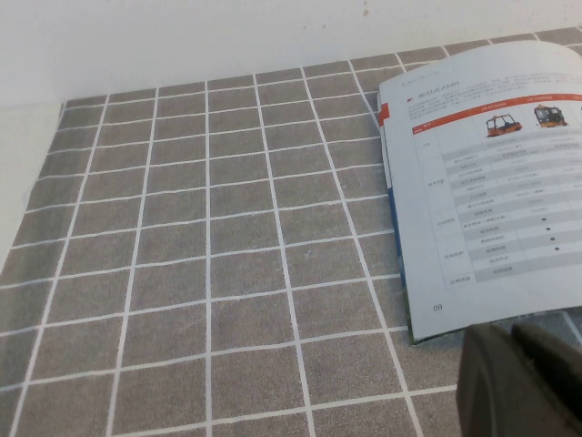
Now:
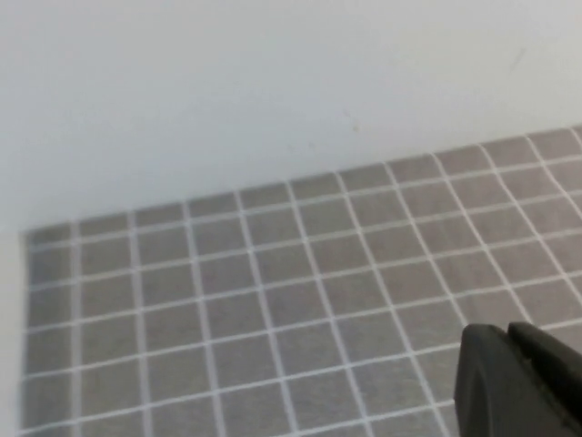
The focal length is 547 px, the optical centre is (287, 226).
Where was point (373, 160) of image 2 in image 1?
[383, 50]
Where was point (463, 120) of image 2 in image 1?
[468, 9]
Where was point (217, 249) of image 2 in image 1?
[233, 118]
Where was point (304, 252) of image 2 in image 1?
[313, 117]
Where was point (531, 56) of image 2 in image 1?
out of view
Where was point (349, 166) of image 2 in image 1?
[360, 55]
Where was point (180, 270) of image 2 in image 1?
[197, 131]
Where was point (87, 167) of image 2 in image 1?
[119, 32]
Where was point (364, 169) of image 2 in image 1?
[375, 64]
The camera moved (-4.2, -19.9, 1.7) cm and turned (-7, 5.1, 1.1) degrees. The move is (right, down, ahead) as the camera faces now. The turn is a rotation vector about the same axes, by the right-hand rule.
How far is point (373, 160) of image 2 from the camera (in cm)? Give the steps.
Same point in image 1: (383, 50)
Lens distortion: small
Corrected for the turn = (383, 50) rotated by (7, -5.1, -1.1) degrees = (333, -26)
Parallax in y = -26 - 160 = -186 px
Pixels from centre = -26 - 226 = -252 px
Depth = (focal length × move down - pixels from centre × move ahead) / parallax = (547 × (-19.9) - (-252) × 1.7) / (-186) = (-10885.3 - (-428.4)) / (-186) = -10456.9 / (-186) = 56.2 cm
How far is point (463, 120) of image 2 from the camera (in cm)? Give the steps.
Same point in image 1: (468, 9)
Lens distortion: small
Corrected for the turn = (468, 9) rotated by (7, -5.1, -1.1) degrees = (419, -69)
Parallax in y = -69 - 120 = -189 px
Pixels from centre = -69 - 226 = -295 px
Depth = (focal length × move down - pixels from centre × move ahead) / parallax = (547 × (-19.9) - (-295) × 1.7) / (-189) = (-10885.3 - (-501.5)) / (-189) = -10383.8 / (-189) = 54.9 cm
